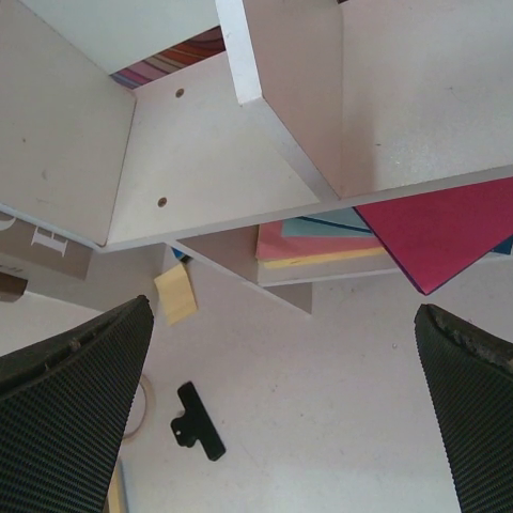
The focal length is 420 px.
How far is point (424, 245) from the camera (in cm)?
31.7
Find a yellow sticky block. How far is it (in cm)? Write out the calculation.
Position in the image: (173, 283)
Edges: (168, 271), (184, 318)
Apparent size = √((184 − 168)² + (318 − 271)²) = 50 px
Actual size ≈ 7.3 cm
Distance = focal length × actual size ÷ apparent size = 420 × 7.3 ÷ 50 = 61.3 cm
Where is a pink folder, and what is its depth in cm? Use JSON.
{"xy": [436, 232], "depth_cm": 31.7}
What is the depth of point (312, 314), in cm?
49.3
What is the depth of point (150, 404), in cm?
55.3
